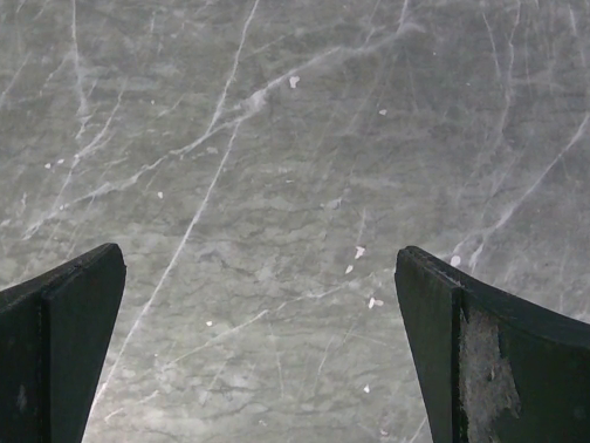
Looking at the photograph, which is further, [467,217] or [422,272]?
[467,217]

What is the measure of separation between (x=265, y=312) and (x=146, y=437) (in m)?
0.13

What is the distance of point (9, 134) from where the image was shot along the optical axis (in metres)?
0.35

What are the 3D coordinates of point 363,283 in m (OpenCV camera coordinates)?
(0.054, 0.049, 0.371)

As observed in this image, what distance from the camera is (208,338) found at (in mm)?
363

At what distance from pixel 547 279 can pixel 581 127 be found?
130mm

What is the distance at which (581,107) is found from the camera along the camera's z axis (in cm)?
38.6

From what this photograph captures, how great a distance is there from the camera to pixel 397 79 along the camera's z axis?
37.6 cm

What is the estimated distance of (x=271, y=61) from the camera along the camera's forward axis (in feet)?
1.21

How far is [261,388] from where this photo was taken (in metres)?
0.36

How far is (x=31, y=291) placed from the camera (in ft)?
0.33

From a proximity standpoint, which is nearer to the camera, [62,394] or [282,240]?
[62,394]

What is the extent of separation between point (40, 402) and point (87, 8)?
35.7 cm

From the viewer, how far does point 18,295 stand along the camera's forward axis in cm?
9.7

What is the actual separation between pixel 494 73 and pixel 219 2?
0.23m

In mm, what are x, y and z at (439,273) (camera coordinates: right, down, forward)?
(35, 13, 114)

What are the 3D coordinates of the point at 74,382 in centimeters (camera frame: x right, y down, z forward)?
(-5.5, 4.0, 11.3)

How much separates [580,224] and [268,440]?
305 millimetres

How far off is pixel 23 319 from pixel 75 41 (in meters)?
0.34

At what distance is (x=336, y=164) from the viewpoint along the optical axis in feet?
1.22

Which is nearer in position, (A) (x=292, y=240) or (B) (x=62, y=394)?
(B) (x=62, y=394)
